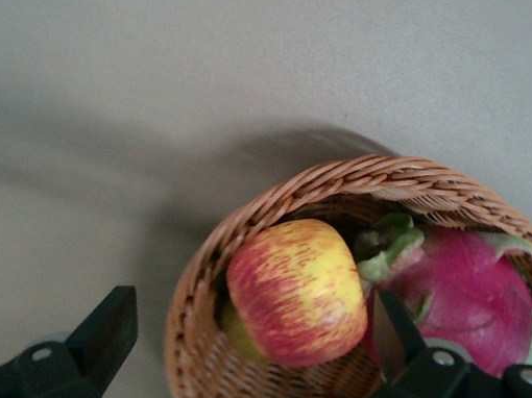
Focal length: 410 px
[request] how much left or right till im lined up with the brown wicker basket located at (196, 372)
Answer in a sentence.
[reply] I need to move sideways to line up with the brown wicker basket located at (196, 372), and the move is 4.3 cm left.
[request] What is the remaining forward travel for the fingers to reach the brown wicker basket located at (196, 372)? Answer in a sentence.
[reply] The along-axis distance from the fingertips to the brown wicker basket located at (196, 372) works out to 7.9 cm.
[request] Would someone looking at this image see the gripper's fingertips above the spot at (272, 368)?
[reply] Yes.
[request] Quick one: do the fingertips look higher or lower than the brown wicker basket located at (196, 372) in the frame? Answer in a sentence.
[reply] The fingertips are higher in the frame.
